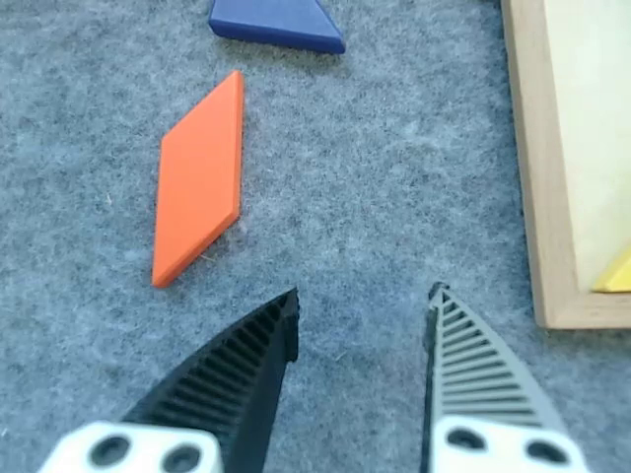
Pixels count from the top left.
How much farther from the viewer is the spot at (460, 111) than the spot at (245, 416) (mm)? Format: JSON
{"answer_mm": 59}

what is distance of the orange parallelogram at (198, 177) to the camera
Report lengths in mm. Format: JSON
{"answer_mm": 140}

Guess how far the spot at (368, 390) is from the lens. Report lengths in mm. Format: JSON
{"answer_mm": 132}

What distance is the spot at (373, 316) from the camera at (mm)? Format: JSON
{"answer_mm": 135}

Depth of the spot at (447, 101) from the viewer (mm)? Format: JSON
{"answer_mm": 142}

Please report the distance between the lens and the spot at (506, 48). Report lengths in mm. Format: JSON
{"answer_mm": 142}

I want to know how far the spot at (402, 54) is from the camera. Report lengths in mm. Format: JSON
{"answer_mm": 147}

